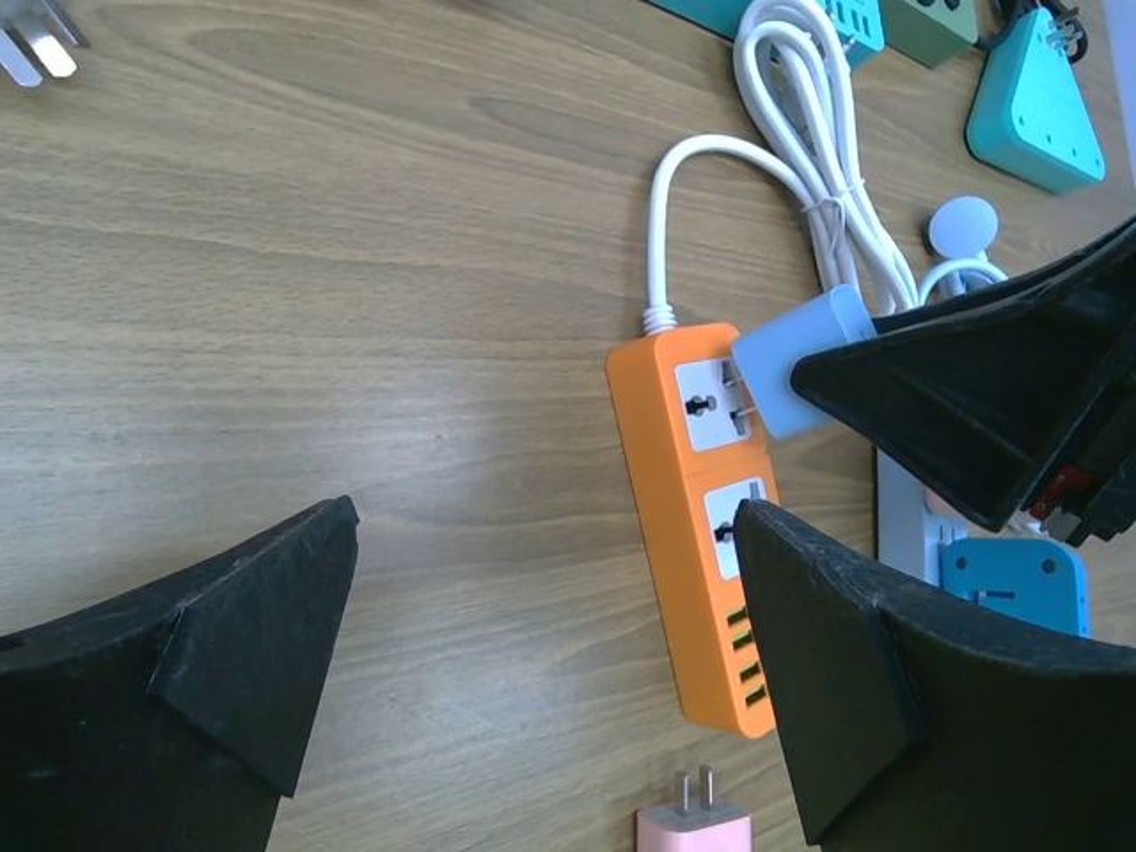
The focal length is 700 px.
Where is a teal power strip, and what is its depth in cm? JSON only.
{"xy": [1032, 125], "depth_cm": 46.3}
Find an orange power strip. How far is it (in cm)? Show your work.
Location: (693, 433)
Opposite edges: (668, 330), (759, 733)
Span in pixels = √((759 − 668)² + (733 − 330)²) = 413 px
Real span ≈ 15.5 cm
Distance from the camera = focal length × real span ÷ span in pixels = 700 × 15.5 ÷ 413 = 26.3 cm
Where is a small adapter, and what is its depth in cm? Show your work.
Location: (712, 826)
Opposite edges: (648, 808), (741, 808)
Span in pixels = 741 − 648 = 93 px
Real span ≈ 3.5 cm
Distance from the camera = focal length × real span ÷ span in pixels = 700 × 3.5 ÷ 93 = 26.3 cm
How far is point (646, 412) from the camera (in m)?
0.26
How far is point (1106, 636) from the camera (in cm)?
49.3
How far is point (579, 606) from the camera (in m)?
0.26
